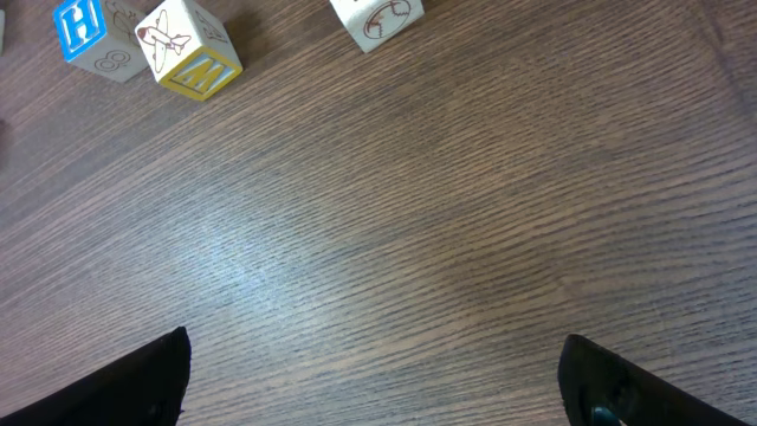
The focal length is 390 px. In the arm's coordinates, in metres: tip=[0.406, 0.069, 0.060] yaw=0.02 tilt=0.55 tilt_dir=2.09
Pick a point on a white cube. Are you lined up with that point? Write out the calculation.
White cube: pixel (374, 18)
Where the gripper would land: (422, 301)
Offset right in the image ≈ -0.017 m
Offset up in the image ≈ 0.115 m
Image right, in the arm's axes = (cos(yaw), sin(yaw)) = (cos(0.02), sin(0.02)) = (1.000, 0.020)
Image up, in the arm's axes = (-sin(yaw), cos(yaw)) = (-0.020, 1.000)
Move = offset right × image right + offset up × image up = -0.017 × (1.000, 0.020) + 0.115 × (-0.020, 1.000) = (-0.019, 0.115) m
Goal = tip + move = (0.406, 0.069) + (-0.019, 0.115) = (0.387, 0.184) m
Distance to move = √((-0.019)² + 0.115²) = 0.117 m
Lined up (within 0.02 m)? 0.117 ≥ 0.02, so no
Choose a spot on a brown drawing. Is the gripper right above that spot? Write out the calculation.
Brown drawing: pixel (154, 36)
Where the gripper would land: (422, 301)
Offset right in the image ≈ -0.119 m
Offset up in the image ≈ 0.118 m
Image right, in the arm's axes = (cos(yaw), sin(yaw)) = (cos(0.02), sin(0.02)) = (1.000, 0.020)
Image up, in the arm's axes = (-sin(yaw), cos(yaw)) = (-0.020, 1.000)
Move = offset right × image right + offset up × image up = -0.119 × (1.000, 0.020) + 0.118 × (-0.020, 1.000) = (-0.121, 0.116) m
Goal = tip + move = (0.406, 0.069) + (-0.121, 0.116) = (0.285, 0.185) m
Distance to move = √((-0.121)² + 0.116²) = 0.168 m
Lined up (within 0.02 m)? 0.168 ≥ 0.02, so no
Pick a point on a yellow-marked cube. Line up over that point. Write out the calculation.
Yellow-marked cube: pixel (182, 36)
Where the gripper would land: (422, 301)
Offset right in the image ≈ -0.103 m
Offset up in the image ≈ 0.117 m
Image right, in the arm's axes = (cos(yaw), sin(yaw)) = (cos(0.02), sin(0.02)) = (1.000, 0.020)
Image up, in the arm's axes = (-sin(yaw), cos(yaw)) = (-0.020, 1.000)
Move = offset right × image right + offset up × image up = -0.103 × (1.000, 0.020) + 0.117 × (-0.020, 1.000) = (-0.105, 0.115) m
Goal = tip + move = (0.406, 0.069) + (-0.105, 0.115) = (0.301, 0.184) m
Distance to move = √((-0.105)² + 0.115²) = 0.156 m
Lined up to begin with (within 0.02 m)? 0.156 ≥ 0.02, so no
